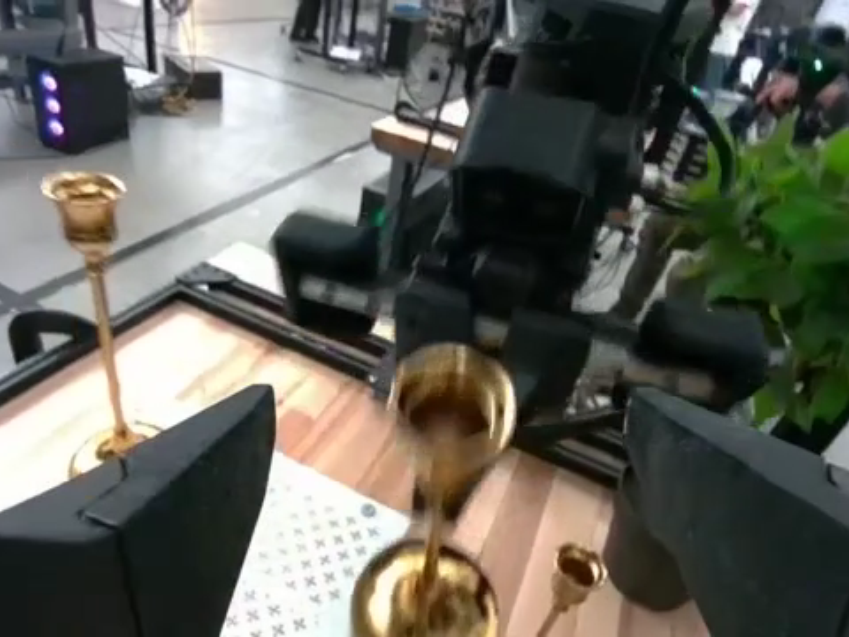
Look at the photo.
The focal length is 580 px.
> Is the candle stick holder @ (84, 193) positioned less than 0.1 meters from the arm's fingertips?
[A] No
[B] Yes
A
